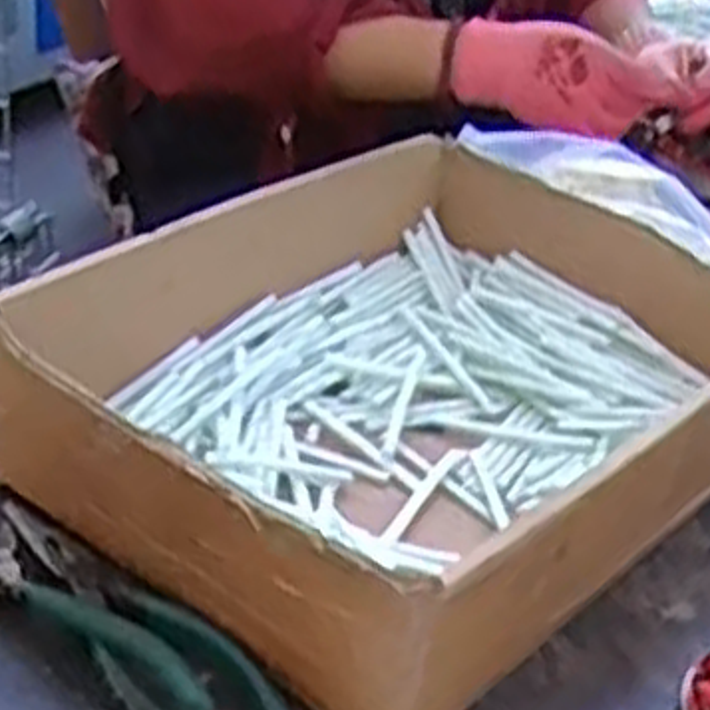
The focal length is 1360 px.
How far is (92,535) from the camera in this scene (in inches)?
22.38

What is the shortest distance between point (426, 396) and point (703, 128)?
1.262 feet

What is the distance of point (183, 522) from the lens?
0.52 metres

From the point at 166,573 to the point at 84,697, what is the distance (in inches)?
2.49

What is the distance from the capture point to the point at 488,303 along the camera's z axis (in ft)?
2.39

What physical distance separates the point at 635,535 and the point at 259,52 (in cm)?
59.1

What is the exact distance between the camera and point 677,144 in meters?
0.95

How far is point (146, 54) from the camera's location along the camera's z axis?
3.832ft

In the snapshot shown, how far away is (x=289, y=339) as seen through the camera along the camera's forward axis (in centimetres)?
67.5

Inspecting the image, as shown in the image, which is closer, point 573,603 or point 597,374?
point 573,603

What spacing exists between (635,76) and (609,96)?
0.02 meters

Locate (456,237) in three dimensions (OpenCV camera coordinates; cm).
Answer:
(5.8, -6.7, 77.9)

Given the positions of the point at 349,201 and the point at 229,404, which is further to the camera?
the point at 349,201

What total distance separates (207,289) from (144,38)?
22.02 inches

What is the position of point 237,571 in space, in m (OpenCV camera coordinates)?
(-0.044, 0.082, 0.510)

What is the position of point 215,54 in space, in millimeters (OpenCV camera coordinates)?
(-114, -247, 1131)

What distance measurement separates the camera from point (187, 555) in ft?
1.74

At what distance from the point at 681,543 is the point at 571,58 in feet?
1.33

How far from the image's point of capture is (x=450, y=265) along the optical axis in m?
0.75

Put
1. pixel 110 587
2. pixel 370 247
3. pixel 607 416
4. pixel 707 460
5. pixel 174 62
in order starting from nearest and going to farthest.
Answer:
pixel 110 587 < pixel 707 460 < pixel 607 416 < pixel 370 247 < pixel 174 62

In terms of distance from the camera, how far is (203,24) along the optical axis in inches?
44.26

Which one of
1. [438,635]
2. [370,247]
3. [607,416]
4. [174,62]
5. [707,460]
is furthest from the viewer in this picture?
[174,62]

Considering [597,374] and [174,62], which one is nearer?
[597,374]
